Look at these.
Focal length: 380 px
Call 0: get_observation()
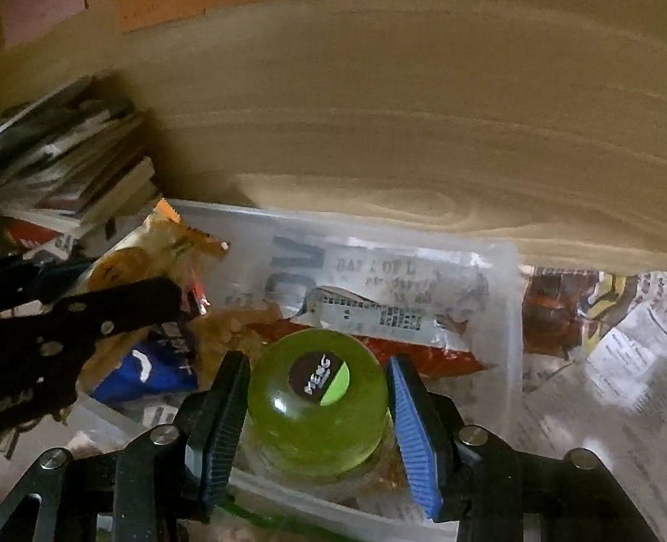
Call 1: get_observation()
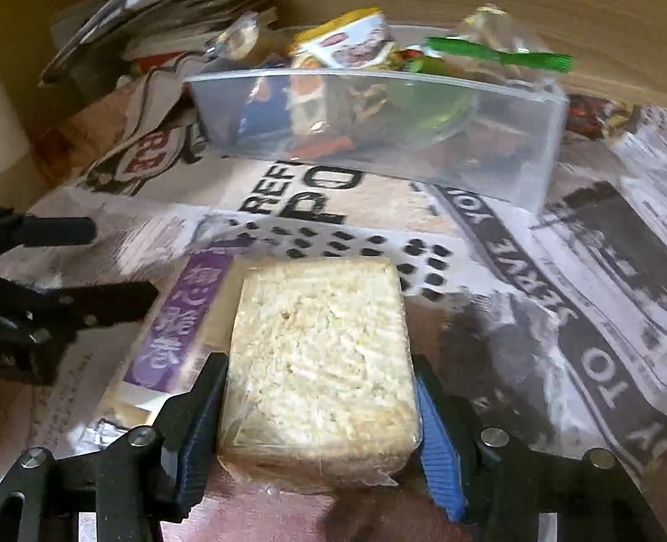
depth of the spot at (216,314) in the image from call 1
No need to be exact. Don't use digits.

Fourteen centimetres

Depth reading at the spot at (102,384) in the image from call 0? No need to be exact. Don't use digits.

Twenty centimetres

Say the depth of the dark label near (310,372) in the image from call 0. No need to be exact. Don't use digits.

Ten centimetres

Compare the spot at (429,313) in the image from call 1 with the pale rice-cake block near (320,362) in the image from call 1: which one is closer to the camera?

The pale rice-cake block near (320,362) in the image from call 1

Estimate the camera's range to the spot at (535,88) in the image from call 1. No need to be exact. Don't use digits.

Seventeen centimetres

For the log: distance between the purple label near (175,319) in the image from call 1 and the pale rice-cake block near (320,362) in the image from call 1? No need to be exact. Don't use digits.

Seven centimetres

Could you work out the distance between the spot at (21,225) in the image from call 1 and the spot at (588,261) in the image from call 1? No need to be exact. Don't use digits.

Thirty-two centimetres

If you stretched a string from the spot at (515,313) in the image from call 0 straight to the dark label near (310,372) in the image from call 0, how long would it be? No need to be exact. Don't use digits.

Eleven centimetres

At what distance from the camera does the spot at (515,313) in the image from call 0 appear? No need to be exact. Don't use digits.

Sixteen centimetres

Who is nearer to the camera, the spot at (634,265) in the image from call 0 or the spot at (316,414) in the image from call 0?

The spot at (316,414) in the image from call 0

